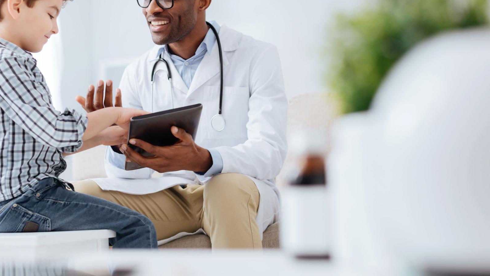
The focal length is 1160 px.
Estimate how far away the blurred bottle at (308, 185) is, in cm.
159.8
